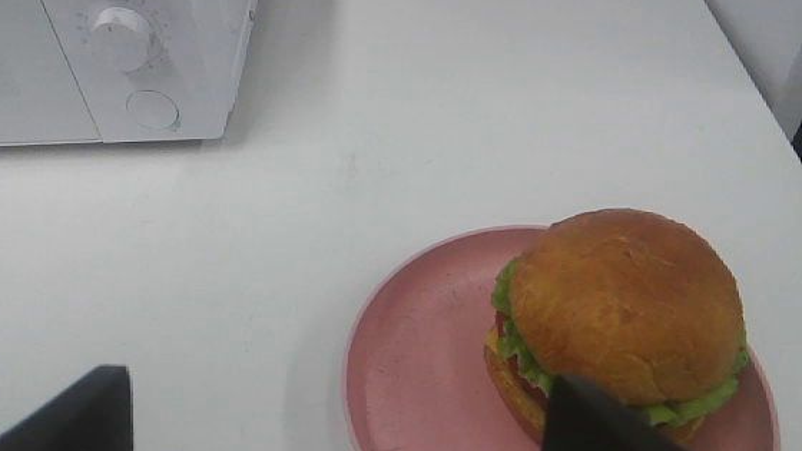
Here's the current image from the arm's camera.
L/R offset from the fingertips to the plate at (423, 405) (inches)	right 1.9
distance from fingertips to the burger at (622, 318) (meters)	0.220
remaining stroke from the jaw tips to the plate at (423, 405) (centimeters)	22.6
